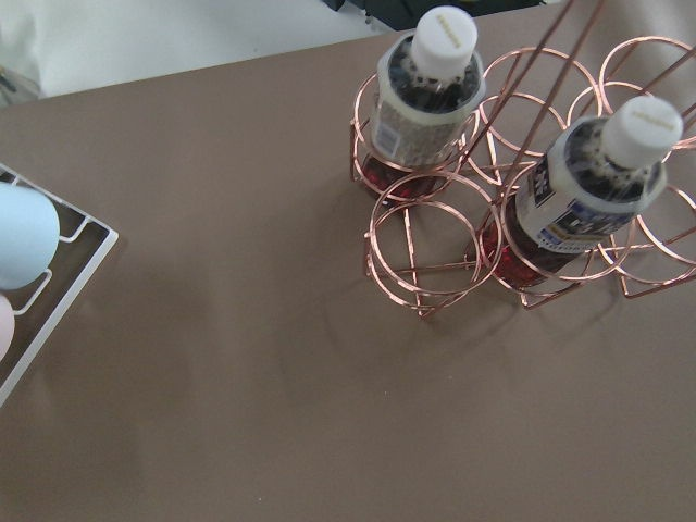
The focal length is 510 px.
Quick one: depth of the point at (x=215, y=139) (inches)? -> 18.8 in
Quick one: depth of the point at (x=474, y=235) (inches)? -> 17.0 in
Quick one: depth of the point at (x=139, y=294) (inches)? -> 17.3 in
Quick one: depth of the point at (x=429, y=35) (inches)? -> 11.0 in
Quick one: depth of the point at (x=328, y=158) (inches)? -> 18.6 in
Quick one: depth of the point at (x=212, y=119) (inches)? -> 19.0 in
